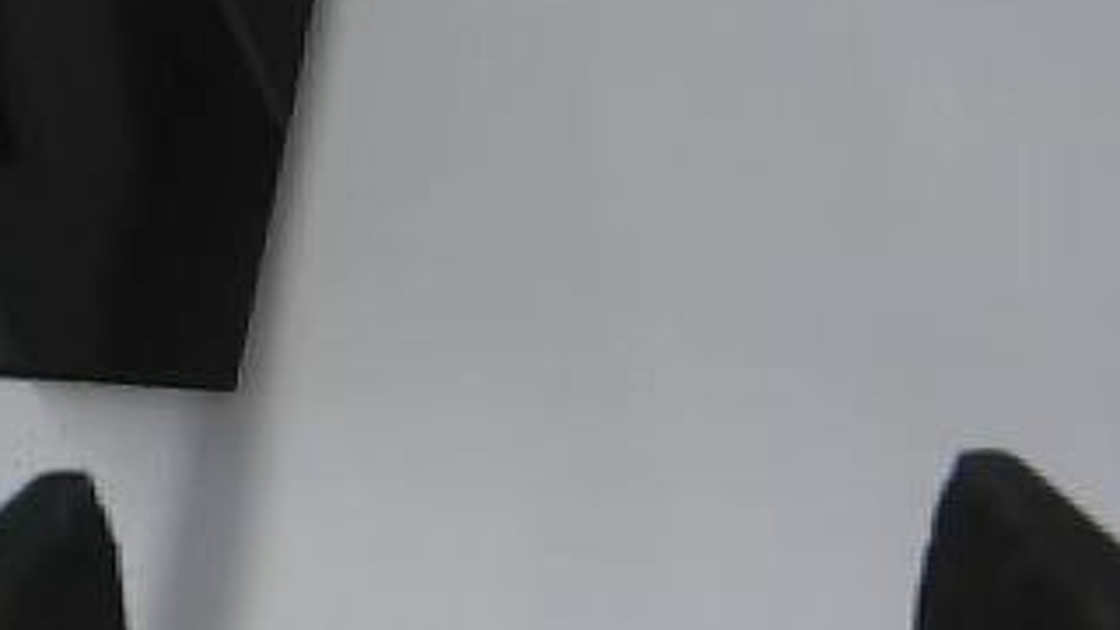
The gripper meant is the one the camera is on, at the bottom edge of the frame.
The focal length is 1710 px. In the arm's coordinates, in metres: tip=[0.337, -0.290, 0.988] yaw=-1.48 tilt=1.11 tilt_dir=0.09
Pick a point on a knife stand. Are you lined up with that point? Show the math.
Knife stand: at (127, 68)
Spot straight below the gripper: below the picture
Offset right in the picture ≈ -0.089 m
Offset up in the picture ≈ 0.225 m
Picture right, in the arm's axes = (cos(yaw), sin(yaw)) = (cos(-1.48), sin(-1.48)) = (0.091, -0.996)
Picture up, in the arm's axes = (-sin(yaw), cos(yaw)) = (0.996, 0.091)
Move = offset right * picture right + offset up * picture up = -0.089 * (0.091, -0.996) + 0.225 * (0.996, 0.091) = (0.216, 0.109) m
Target = tip + move = (0.337, -0.290) + (0.216, 0.109) = (0.553, -0.181) m
Length of the move = sqrt(0.216^2 + 0.109^2) = 0.242 m
Lined up (within 0.02 m)? 0.242 >= 0.02, so no
